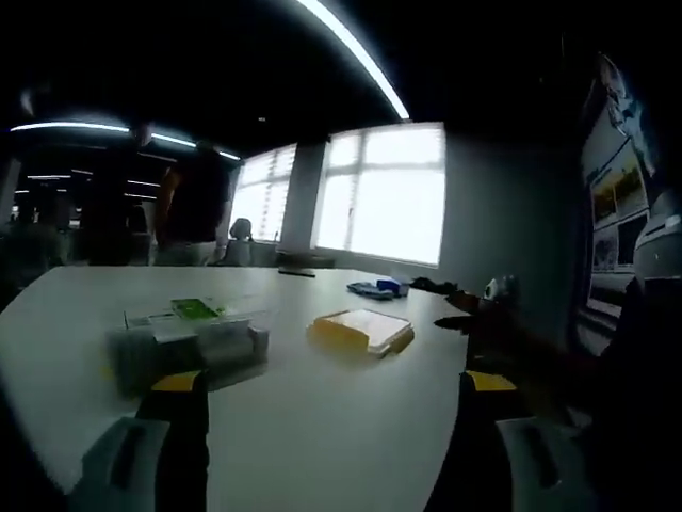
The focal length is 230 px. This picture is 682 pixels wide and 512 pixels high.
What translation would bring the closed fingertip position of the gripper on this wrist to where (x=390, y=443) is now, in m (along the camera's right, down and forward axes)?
(0.051, 0.110, 0.033)

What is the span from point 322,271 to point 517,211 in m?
2.057

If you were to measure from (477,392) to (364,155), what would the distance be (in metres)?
3.187

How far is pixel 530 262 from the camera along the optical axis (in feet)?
5.408

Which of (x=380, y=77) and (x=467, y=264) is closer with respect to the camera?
(x=380, y=77)

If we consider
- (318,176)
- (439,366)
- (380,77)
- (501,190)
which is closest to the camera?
(439,366)

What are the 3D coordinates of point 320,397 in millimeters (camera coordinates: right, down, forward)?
(-20, 145, 225)

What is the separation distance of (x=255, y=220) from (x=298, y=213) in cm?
115.6

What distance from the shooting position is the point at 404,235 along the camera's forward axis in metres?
2.520

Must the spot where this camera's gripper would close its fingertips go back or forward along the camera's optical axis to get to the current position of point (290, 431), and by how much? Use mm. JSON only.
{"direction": "forward", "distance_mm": 38}

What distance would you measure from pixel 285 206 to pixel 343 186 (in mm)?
1103

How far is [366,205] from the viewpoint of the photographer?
2.804 m

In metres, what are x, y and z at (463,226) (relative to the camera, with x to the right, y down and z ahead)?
(1.324, -0.447, 2.093)

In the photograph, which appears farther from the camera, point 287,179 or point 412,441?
point 287,179

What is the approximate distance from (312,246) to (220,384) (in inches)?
120.52

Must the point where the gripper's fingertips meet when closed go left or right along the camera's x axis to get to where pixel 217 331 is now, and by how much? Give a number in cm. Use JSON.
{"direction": "left", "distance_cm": 13.6}

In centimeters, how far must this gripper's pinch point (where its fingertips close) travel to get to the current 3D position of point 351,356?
23.9

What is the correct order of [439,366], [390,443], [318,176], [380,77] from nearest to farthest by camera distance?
[390,443]
[439,366]
[380,77]
[318,176]

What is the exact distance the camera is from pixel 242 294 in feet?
2.054

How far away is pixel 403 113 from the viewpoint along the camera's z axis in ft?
6.589

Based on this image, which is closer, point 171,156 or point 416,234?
point 416,234

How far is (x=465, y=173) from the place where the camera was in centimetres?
204.2

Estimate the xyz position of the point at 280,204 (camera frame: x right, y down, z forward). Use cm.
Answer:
(-96.2, -108.9, 361.2)

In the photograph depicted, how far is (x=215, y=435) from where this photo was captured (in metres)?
0.130

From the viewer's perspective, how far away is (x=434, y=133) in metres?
2.243

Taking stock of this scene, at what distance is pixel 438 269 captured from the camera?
7.402ft

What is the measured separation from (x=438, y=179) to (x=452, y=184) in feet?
0.602
